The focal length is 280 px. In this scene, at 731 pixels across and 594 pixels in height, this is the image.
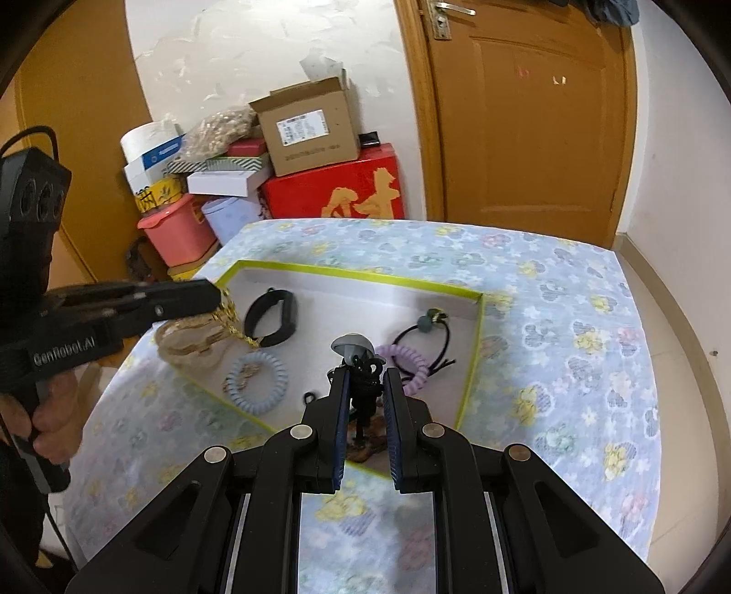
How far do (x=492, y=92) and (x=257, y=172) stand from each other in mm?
736

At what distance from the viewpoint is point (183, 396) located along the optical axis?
0.228m

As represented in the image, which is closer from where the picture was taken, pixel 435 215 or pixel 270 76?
pixel 270 76

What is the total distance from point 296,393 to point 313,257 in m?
0.186

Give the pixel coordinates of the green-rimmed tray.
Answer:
(470, 361)

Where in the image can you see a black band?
(272, 317)

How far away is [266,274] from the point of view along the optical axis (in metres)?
0.312

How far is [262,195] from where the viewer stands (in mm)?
759

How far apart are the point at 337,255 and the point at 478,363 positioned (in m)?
0.209

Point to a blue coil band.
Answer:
[256, 381]

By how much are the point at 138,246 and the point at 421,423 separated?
39.30 inches

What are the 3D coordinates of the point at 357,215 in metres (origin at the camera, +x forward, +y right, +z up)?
(0.817, -0.018, 0.274)

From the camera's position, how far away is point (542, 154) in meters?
0.713

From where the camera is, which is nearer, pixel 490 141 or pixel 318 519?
pixel 318 519

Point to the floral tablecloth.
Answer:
(571, 365)

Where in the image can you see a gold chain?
(230, 320)

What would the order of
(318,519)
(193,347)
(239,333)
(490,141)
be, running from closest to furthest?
(318,519), (193,347), (239,333), (490,141)

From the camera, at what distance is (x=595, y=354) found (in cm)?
17.6

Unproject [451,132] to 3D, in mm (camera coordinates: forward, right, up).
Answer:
(715, 270, 535)

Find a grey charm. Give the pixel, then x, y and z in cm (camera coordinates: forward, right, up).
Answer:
[352, 345], at (12.3, -0.5, -1.7)

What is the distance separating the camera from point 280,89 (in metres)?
0.649

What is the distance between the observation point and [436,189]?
886 millimetres

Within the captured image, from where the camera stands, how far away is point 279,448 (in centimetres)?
7.0
